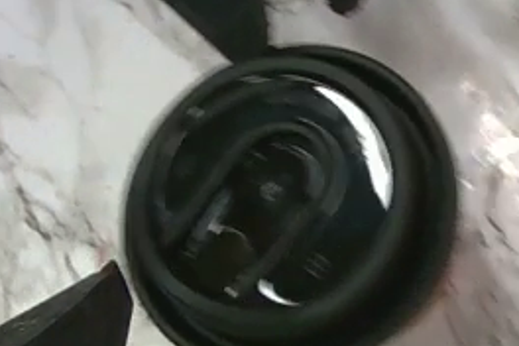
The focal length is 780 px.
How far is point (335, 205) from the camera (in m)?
0.180
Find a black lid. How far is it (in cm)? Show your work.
Position in the image: (293, 199)
Opposite edges: (154, 318), (424, 108)
Apparent span = √((424 - 154)² + (318 - 108)²) = 342 px
True span ≈ 8.2 cm
Distance from the camera = focal length × true span / apparent span = 780 × 8.2 / 342 = 18.7 cm
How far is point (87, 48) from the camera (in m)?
0.343
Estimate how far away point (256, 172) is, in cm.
18.9
